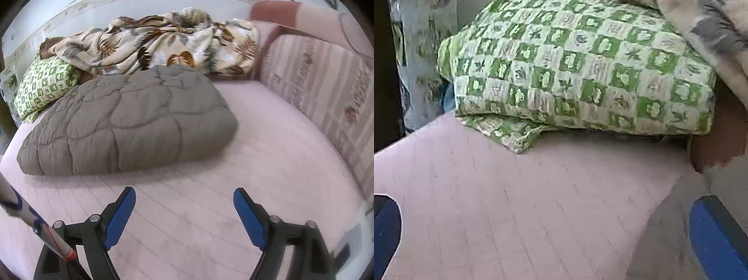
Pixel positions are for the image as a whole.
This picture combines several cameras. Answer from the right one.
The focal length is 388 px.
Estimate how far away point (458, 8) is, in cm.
112.8
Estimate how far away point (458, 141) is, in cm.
71.8
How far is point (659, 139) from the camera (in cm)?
70.9
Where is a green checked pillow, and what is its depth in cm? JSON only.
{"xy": [580, 61], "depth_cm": 63.2}
